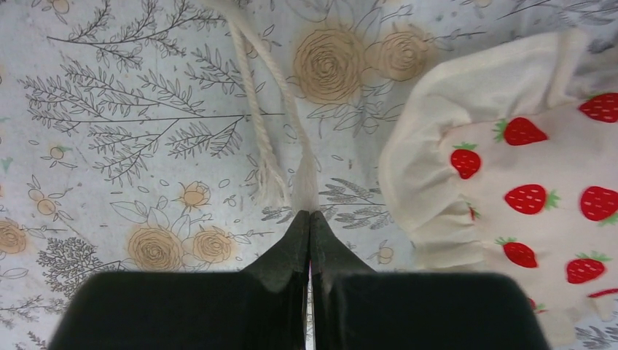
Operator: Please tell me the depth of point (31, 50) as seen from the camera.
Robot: about 179 mm
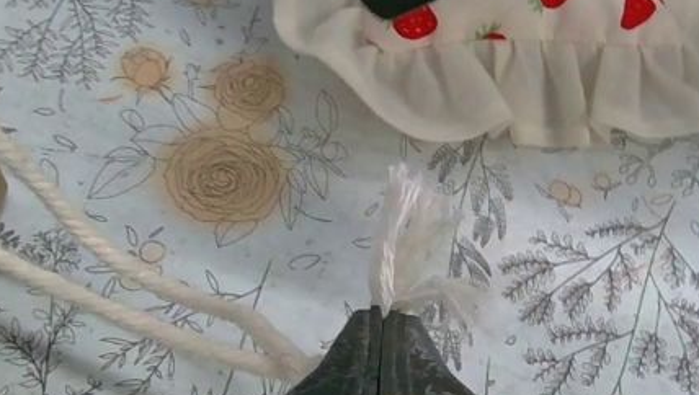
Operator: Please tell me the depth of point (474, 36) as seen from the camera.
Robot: about 267 mm
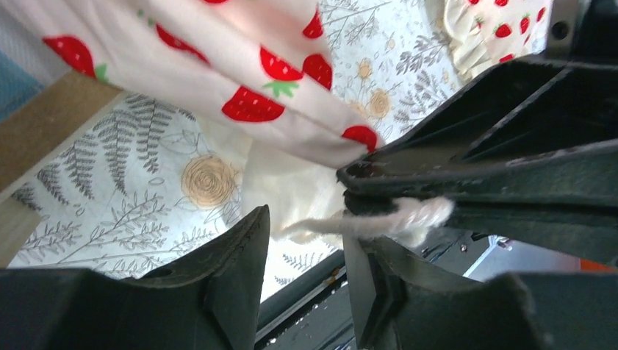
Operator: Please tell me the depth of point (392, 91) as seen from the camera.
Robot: about 333 mm
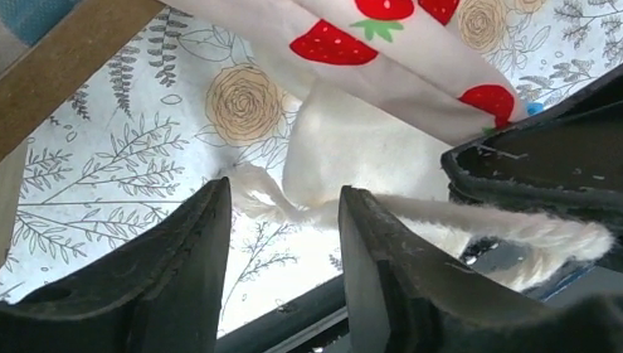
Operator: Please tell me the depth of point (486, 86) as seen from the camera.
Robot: about 121 mm
